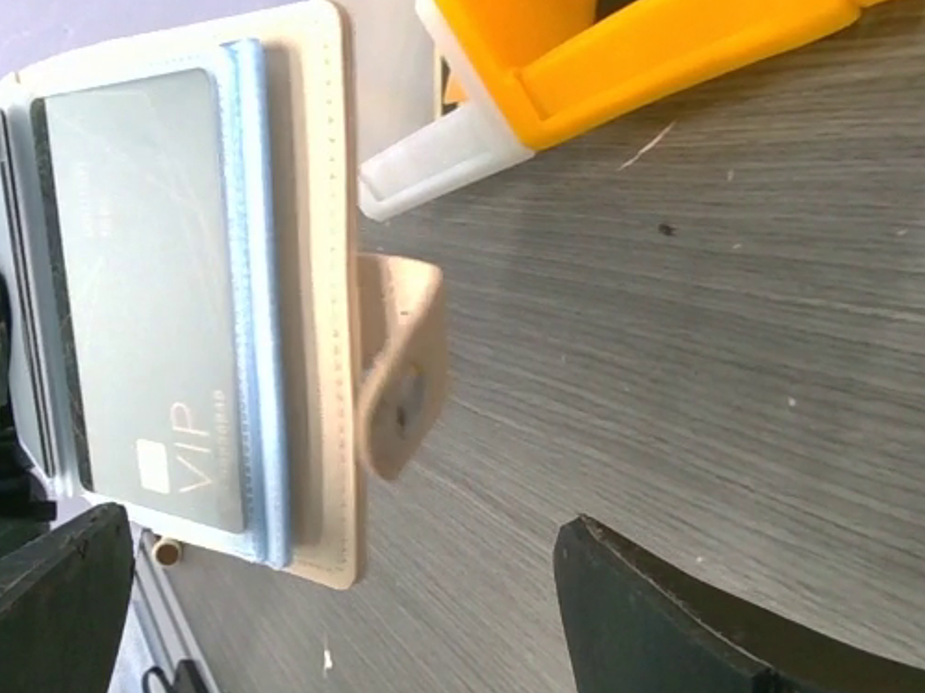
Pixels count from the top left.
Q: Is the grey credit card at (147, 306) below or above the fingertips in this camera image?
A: Above.
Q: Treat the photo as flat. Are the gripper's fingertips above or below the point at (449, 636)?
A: Above.
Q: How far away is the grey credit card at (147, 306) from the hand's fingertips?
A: Roughly 0.057 m.
